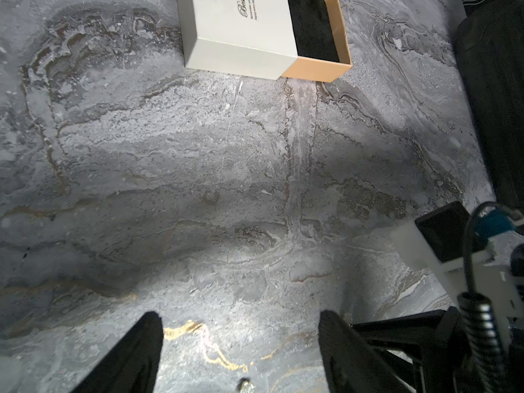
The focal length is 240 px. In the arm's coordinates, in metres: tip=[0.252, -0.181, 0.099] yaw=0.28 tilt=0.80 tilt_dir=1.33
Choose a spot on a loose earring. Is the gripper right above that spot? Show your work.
Loose earring: at (247, 391)
Going straight down, the gripper lands at: (185, 289)
Gap right in the picture: about 0.052 m
Gap up in the picture: about -0.074 m
Picture right, in the arm's axes = (cos(yaw), sin(yaw)) = (cos(0.28), sin(0.28)) = (0.961, 0.276)
Picture up, in the arm's axes = (-sin(yaw), cos(yaw)) = (-0.276, 0.961)
Move = gap right * picture right + gap up * picture up = 0.052 * (0.961, 0.276) + (-0.074) * (-0.276, 0.961) = (0.070, -0.057) m
New position = tip + move = (0.252, -0.181) + (0.070, -0.057) = (0.322, -0.238) m
Distance to move = sqrt(0.070^2 + (-0.057)^2) = 0.090 m
Lined up (within 0.02 m)? 0.090 >= 0.02, so no
